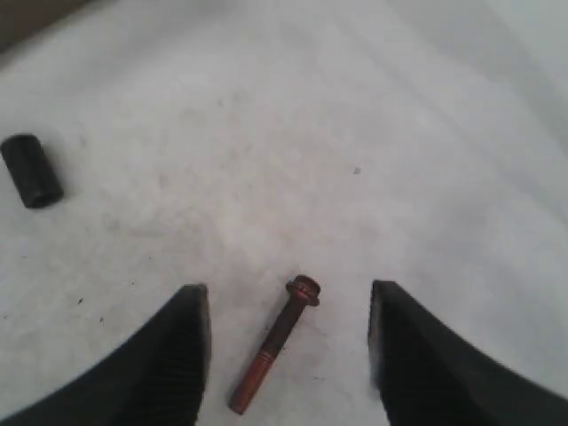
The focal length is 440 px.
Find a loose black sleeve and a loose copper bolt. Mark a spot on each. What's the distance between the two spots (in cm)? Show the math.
Loose black sleeve: at (31, 171), depth: about 19.5 cm
Loose copper bolt: at (273, 349), depth: about 20.2 cm
Gap across the image: about 13.4 cm
Depth gap = 20.2 - 19.5 = 0.7 cm
Total distance = sqrt(gap across the image^2 + depth gap^2) = sqrt(13.4^2 + 0.7^2) = 13.4 cm
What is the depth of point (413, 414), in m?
0.09
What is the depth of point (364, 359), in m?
0.22
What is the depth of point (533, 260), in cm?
27.6
